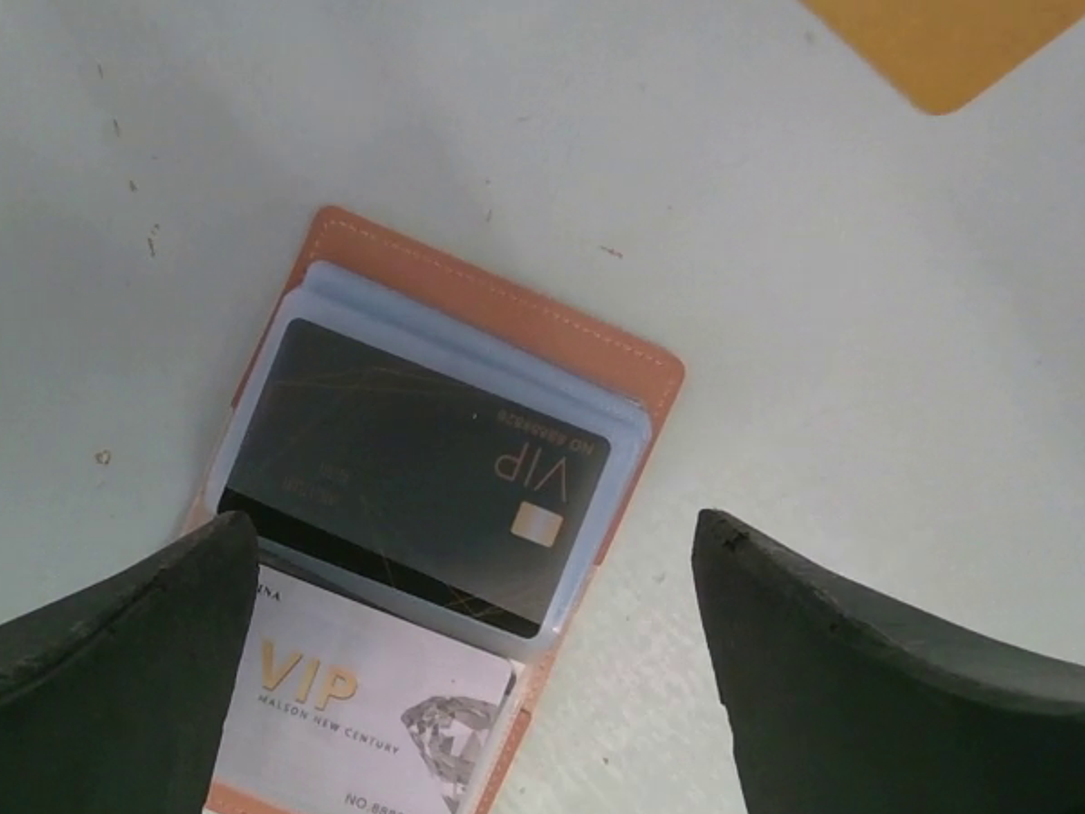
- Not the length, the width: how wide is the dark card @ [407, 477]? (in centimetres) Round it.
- 5 centimetres
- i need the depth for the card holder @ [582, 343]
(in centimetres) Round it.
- 20 centimetres
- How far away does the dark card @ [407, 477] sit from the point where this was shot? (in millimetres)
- 192 millimetres
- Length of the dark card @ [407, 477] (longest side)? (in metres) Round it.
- 0.08 metres
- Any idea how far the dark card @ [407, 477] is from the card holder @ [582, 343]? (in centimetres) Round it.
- 6 centimetres
